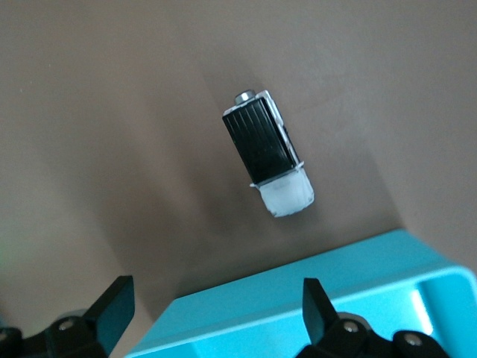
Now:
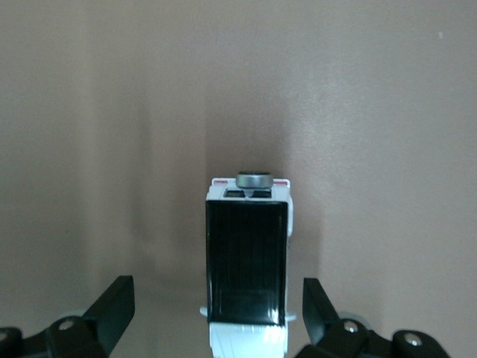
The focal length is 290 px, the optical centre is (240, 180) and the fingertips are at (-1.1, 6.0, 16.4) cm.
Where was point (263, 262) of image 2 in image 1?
[266, 136]
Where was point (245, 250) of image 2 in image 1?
[254, 134]
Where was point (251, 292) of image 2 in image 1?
[268, 155]
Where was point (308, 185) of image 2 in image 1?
[281, 90]
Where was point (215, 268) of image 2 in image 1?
[244, 153]
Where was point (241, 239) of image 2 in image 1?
[249, 129]
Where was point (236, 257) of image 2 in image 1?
[251, 140]
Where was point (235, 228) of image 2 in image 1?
[243, 124]
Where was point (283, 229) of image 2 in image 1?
[268, 111]
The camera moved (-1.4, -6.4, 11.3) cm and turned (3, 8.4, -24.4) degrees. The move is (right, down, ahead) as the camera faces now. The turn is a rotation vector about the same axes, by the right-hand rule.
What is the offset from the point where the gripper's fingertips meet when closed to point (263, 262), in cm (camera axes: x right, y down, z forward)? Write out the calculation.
Same point in image 1: (266, 136)
Lens distortion: small
Without the rotation = (266, 136) rotated by (-3, -8.4, 24.4) degrees = (237, 157)
Parallax in y = 157 − 262 = -105 px
Pixels from centre = 157 − 180 = -23 px
Depth = (focal length × move down − pixels from centre × move ahead) / parallax = (290 × (-6.4) − (-23) × 11.3) / (-105) = (-1856 − (-259.9)) / (-105) = -1596.1 / (-105) = 15.2 cm
Right of the camera = (x − centre x) × depth / focal length = (263 − 240) × 15.2 / 290 = 1.2 cm
Down from the camera = (y − centre y) × depth / focal length = (262 − 180) × 15.2 / 290 = 4.3 cm
Offset = (right, down, depth) − fingertips = (1.2, 4.3, 15.2) − (-1.1, 6.0, 16.4) = (2.3, -1.7, -1.2) cm
Would the fingertips close on that exact spot? maybe
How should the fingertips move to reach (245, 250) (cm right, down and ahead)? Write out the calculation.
Same point in image 1: (254, 134)
Lens distortion: small
Without the rotation = (254, 134) rotated by (-3, -8.4, 24.4) degrees = (227, 150)
Parallax in y = 150 − 250 = -100 px
Pixels from centre = 150 − 180 = -30 px
Depth = (focal length × move down − pixels from centre × move ahead) / parallax = (290 × (-6.4) − (-30) × 11.3) / (-100) = (-1856 − (-339)) / (-100) = -1517 / (-100) = 15.2 cm
Right of the camera = (x − centre x) × depth / focal length = (245 − 240) × 15.2 / 290 = 0.3 cm
Down from the camera = (y − centre y) × depth / focal length = (250 − 180) × 15.2 / 290 = 3.7 cm
Offset = (right, down, depth) − fingertips = (0.3, 3.7, 15.2) − (-1.1, 6.0, 16.4) = (1.4, -2.3, -1.2) cm
Would the fingertips close on that exact spot? no
